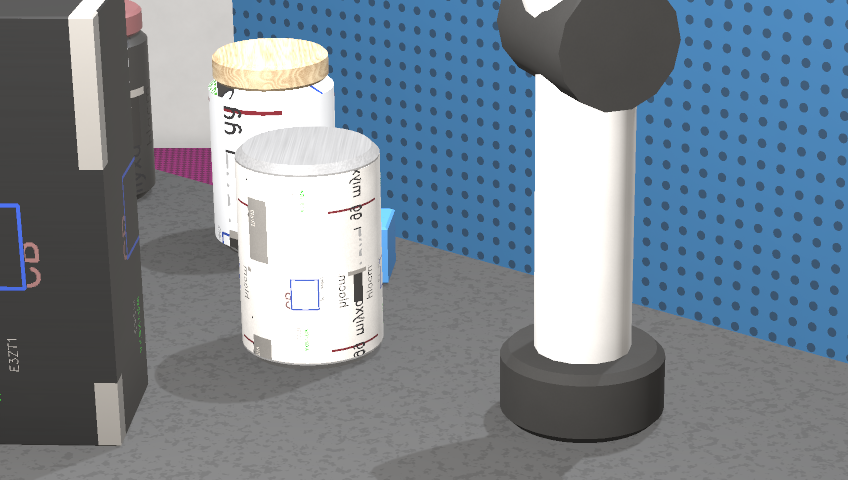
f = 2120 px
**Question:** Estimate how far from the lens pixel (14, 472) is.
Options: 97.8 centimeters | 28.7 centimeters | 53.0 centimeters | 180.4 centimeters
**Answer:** 97.8 centimeters

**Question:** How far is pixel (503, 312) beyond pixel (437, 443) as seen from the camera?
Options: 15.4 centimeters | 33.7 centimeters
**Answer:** 15.4 centimeters

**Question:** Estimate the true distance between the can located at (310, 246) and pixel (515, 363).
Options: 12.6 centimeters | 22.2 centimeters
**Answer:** 12.6 centimeters

